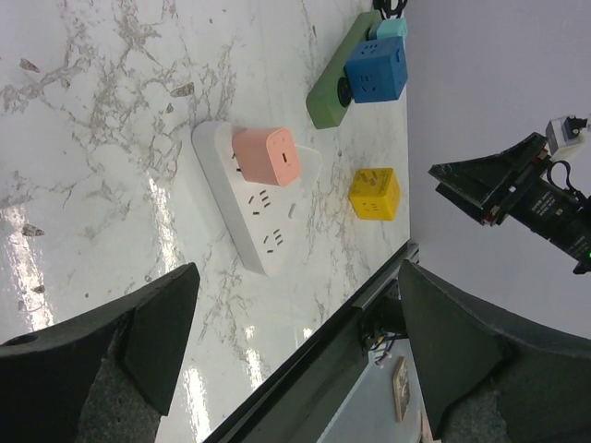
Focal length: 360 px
1. Estimate depth: the surface at x=165, y=102.
27 centimeters
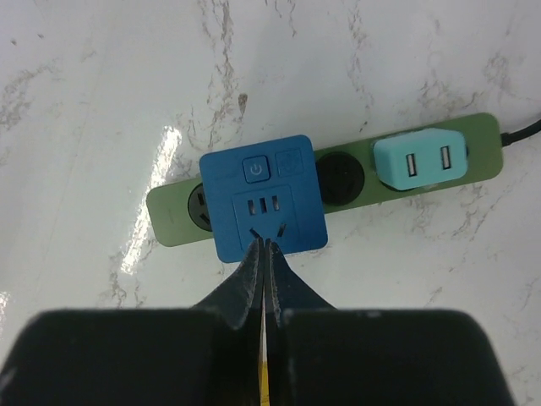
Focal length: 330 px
2. Estimate depth: the surface at x=339, y=178.
23 centimeters
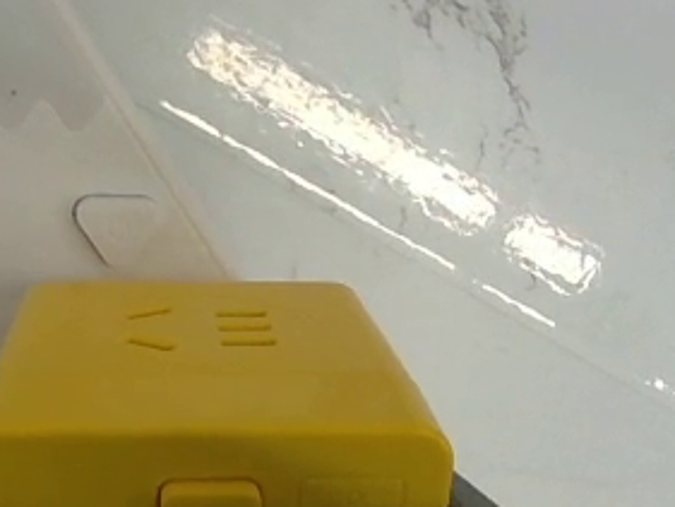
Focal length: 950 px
3. Estimate depth: the surface at x=493, y=277.
24 centimeters
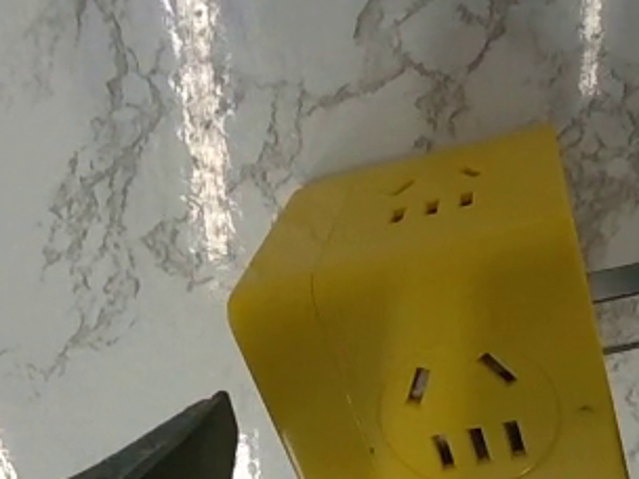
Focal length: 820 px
4. Estimate depth: the surface at x=169, y=412.
22 centimeters
